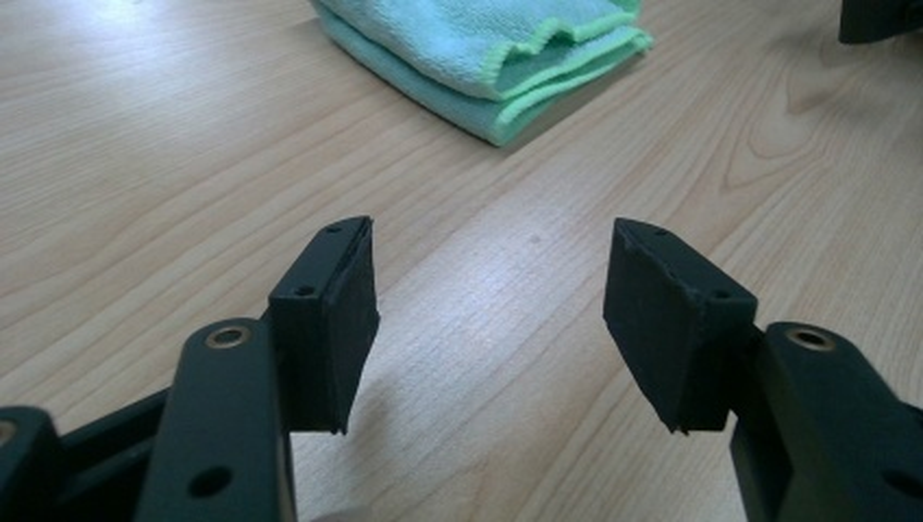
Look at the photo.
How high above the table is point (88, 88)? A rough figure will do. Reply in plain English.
It's 0cm up.

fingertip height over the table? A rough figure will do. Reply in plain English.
The drop is 4cm.

